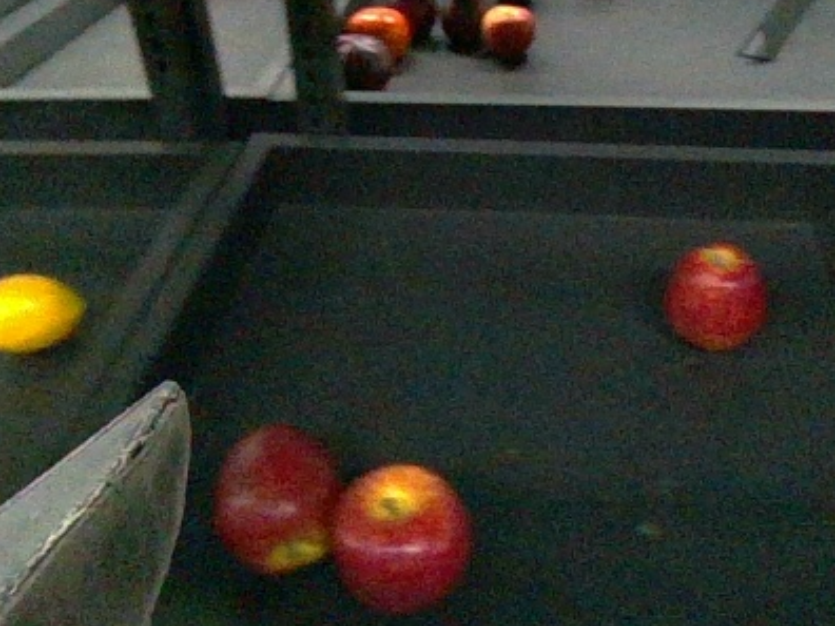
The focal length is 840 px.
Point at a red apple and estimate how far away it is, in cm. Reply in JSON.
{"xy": [401, 521], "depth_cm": 48.5}
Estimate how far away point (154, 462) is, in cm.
8.8
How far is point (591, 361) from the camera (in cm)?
70.0
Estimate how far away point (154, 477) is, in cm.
8.8
